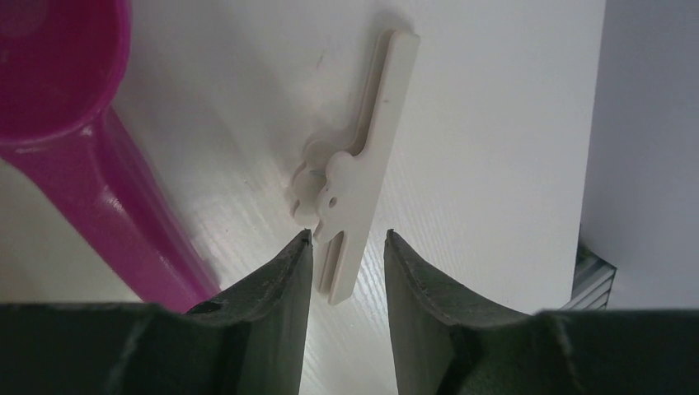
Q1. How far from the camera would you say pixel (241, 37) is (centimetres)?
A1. Pixel (241, 37) sits about 13 centimetres away.

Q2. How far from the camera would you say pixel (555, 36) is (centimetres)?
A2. Pixel (555, 36) sits about 20 centimetres away.

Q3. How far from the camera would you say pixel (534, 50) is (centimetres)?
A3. Pixel (534, 50) sits about 20 centimetres away.

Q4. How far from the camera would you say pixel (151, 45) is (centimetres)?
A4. Pixel (151, 45) sits about 12 centimetres away.

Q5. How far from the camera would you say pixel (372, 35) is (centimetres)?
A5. Pixel (372, 35) sits about 16 centimetres away.

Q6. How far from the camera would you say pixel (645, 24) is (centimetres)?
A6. Pixel (645, 24) sits about 24 centimetres away.

